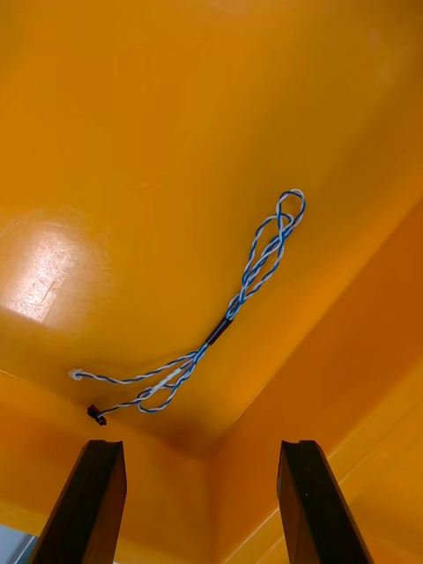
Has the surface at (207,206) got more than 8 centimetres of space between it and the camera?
yes

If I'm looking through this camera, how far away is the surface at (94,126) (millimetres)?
159 millimetres

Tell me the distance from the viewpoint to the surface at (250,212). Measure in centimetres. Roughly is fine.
18 centimetres

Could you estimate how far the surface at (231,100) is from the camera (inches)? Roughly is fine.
6 inches

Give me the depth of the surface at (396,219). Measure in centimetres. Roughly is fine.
18 centimetres

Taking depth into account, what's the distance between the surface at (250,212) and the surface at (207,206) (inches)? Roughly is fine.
1 inch

